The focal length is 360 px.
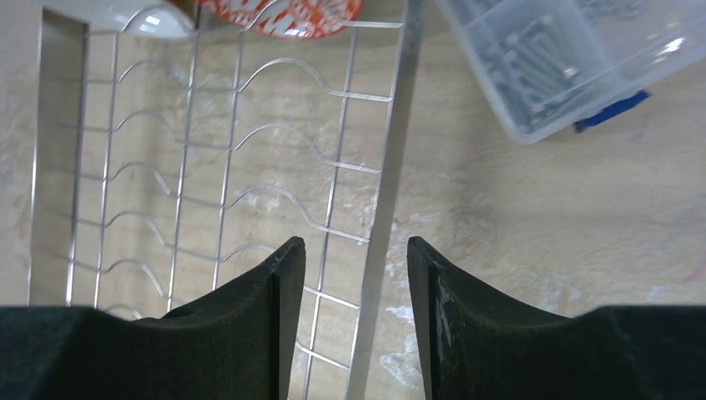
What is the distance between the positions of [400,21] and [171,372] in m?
0.241

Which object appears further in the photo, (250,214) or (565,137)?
(250,214)

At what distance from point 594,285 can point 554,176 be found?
65 millimetres

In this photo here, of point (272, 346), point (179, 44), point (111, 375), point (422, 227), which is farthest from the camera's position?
point (179, 44)

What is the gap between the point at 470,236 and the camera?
0.226m

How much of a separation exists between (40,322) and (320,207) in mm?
232

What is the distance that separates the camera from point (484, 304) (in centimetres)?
8.0

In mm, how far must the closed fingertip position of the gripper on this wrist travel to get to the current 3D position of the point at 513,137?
99

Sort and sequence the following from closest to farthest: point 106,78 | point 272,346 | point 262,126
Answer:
point 272,346
point 262,126
point 106,78

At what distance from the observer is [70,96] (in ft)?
1.229

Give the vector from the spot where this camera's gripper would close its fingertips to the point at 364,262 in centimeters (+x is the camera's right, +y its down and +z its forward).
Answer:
(0.5, 2.5, 10.5)

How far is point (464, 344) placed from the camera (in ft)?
0.238

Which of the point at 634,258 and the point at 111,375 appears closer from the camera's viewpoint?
the point at 111,375

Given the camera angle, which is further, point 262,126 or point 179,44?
point 179,44

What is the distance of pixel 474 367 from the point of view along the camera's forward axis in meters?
0.066

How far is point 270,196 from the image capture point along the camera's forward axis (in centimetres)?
28.3

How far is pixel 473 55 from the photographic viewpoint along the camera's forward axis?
18.4cm

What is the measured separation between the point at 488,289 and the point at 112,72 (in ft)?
1.325

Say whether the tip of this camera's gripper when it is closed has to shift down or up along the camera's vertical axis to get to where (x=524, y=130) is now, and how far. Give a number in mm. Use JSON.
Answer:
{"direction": "up", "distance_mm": 53}

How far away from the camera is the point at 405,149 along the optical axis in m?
0.239

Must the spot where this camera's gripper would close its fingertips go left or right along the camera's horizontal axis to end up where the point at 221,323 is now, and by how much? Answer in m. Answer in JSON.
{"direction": "left", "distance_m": 0.023}

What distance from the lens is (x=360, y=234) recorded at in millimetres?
255

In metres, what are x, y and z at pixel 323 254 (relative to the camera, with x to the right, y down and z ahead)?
(-0.027, 0.036, 0.267)

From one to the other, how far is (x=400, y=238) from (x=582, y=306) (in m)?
0.112

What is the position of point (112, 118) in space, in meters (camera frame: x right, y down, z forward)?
(-0.242, -0.086, 0.351)

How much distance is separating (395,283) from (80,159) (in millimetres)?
355

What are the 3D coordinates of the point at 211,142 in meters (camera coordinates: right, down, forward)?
(-0.125, -0.054, 0.304)
